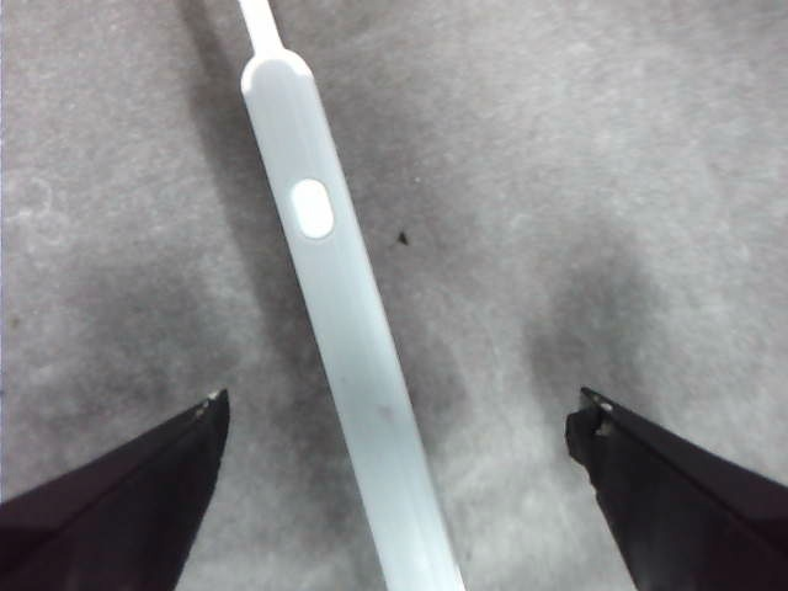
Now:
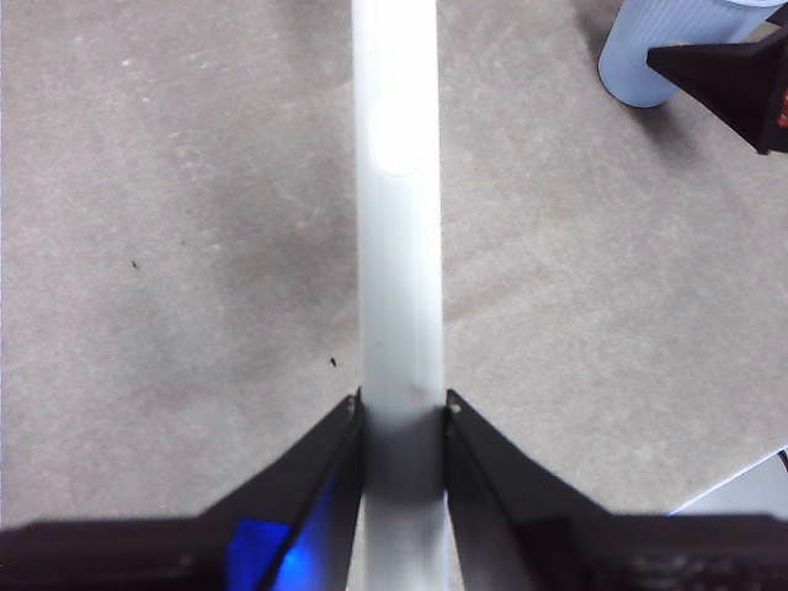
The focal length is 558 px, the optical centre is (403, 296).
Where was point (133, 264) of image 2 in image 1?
out of view
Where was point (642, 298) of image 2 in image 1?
out of view
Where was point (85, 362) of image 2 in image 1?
out of view
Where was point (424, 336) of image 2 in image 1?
moved
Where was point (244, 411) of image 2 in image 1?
out of view
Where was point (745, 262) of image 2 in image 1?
out of view
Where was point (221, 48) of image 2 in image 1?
out of view
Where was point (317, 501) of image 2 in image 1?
on the gripper
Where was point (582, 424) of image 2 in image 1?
out of view
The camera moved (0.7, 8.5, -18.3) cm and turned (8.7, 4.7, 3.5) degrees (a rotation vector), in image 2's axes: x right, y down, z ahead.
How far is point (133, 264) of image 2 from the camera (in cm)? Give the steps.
Match in image 1: out of view, so can't triangulate
Depth ≈ 32.1 cm
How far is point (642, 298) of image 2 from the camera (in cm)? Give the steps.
Match in image 1: out of view, so can't triangulate
Depth ≈ 34.4 cm
